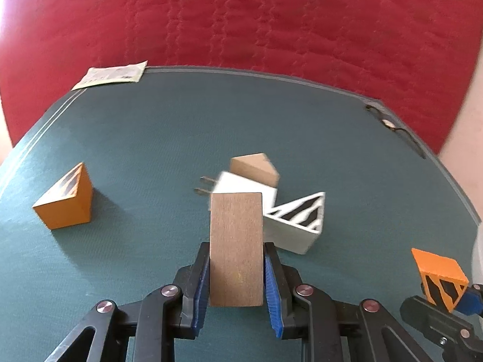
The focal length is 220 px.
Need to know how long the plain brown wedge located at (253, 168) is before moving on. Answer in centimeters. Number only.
3.8

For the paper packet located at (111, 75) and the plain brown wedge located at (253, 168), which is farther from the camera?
paper packet

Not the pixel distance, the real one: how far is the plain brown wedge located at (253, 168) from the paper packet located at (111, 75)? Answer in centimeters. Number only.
38.3

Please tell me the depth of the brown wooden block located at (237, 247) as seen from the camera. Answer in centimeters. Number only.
10.7

